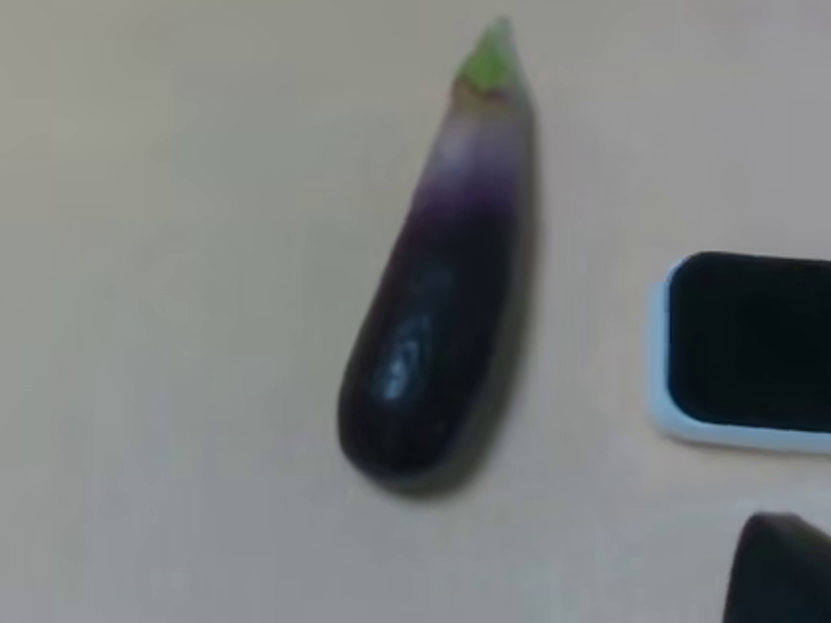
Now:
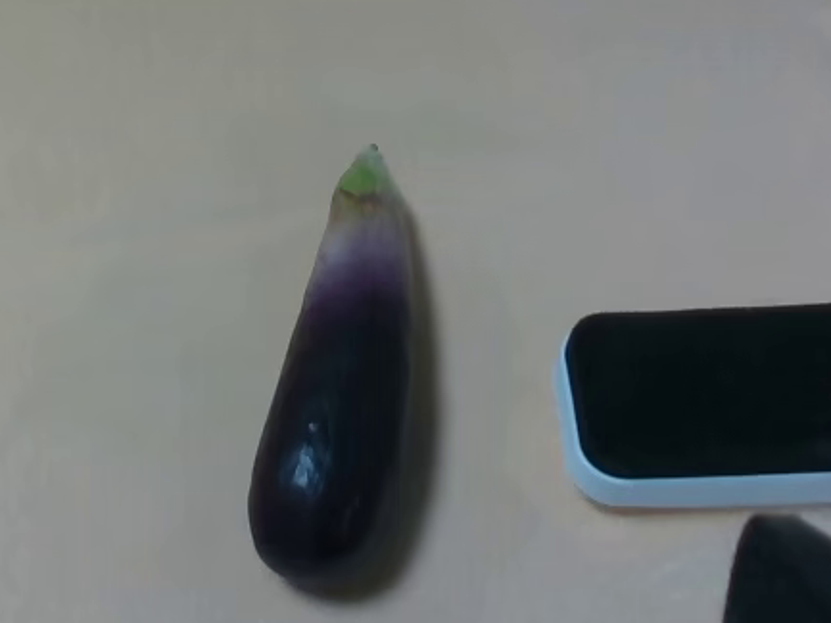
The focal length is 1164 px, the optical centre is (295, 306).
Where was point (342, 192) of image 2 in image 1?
[466, 81]
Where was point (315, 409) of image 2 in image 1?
[413, 325]
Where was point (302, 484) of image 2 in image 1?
[391, 397]
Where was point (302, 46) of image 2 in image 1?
out of view
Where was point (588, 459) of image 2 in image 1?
[669, 395]
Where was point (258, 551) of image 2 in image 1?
[342, 451]
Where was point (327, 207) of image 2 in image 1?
[446, 86]
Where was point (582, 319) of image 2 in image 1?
[692, 255]
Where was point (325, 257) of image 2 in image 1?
[440, 157]
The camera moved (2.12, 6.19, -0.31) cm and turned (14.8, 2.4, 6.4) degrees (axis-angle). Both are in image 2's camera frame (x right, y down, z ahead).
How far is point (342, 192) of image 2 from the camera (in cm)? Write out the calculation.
Same point in image 1: (466, 81)
Lens distortion: small
Corrected for the turn = (466, 81) rotated by (-14.8, -2.4, -6.4) degrees = (405, 370)
Parallax in y = 370 - 192 = 178 px
Pixels from centre = 370 - 306 = 64 px
Depth = (focal length * move down - pixels from centre * move ahead) / parallax = (1164 * 6.19 - 64 * (-0.31)) / 178 = (7205.16 - (-19.84)) / 178 = 7225 / 178 = 40.6 cm
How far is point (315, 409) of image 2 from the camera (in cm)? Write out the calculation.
Same point in image 1: (413, 325)
Lens distortion: small
Corrected for the turn = (413, 325) rotated by (-14.8, -2.4, -6.4) degrees = (386, 621)
Parallax in y = 621 - 409 = 212 px
Pixels from centre = 621 - 306 = 315 px
Depth = (focal length * move down - pixels from centre * move ahead) / parallax = (1164 * 6.19 - 315 * (-0.31)) / 212 = (7205.16 - (-97.65)) / 212 = 7302.81 / 212 = 34.4 cm
